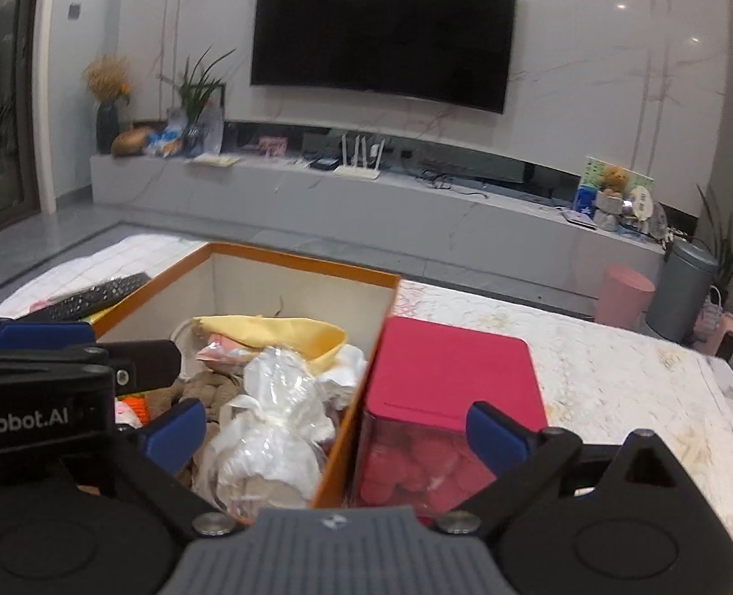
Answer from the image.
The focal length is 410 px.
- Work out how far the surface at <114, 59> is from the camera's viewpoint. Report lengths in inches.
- Roughly 68.8 in.
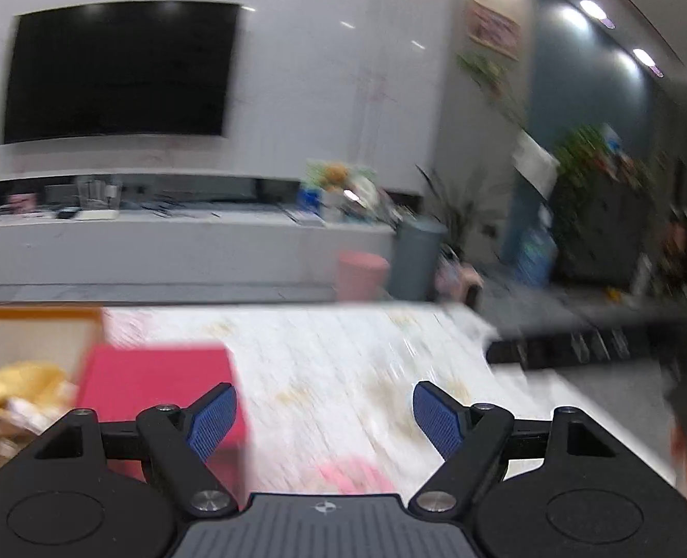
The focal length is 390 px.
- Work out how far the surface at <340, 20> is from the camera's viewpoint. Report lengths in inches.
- Roughly 65.6 in.
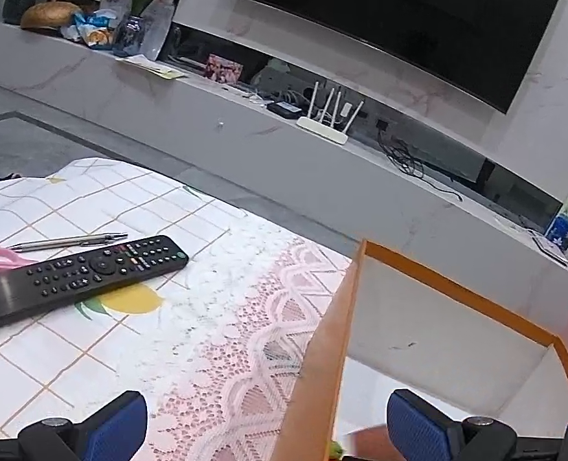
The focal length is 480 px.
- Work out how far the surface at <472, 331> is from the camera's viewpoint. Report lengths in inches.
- Roughly 15.6 in.
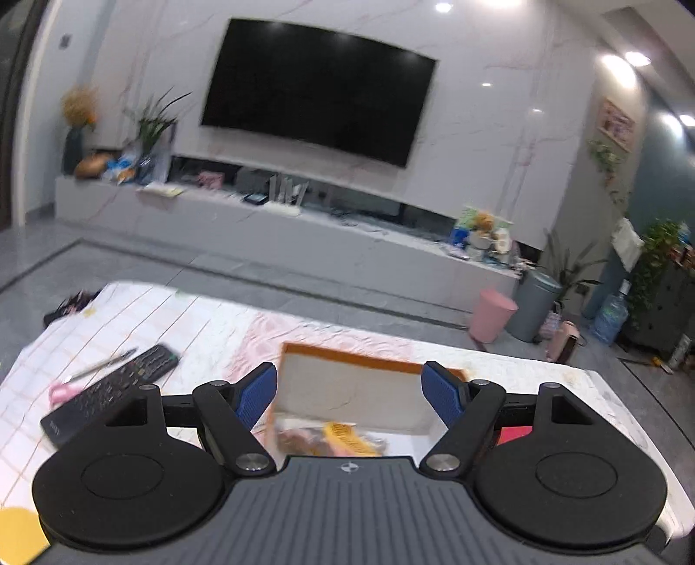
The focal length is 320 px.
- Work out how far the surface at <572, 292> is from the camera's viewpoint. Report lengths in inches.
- Roughly 84.5 in.
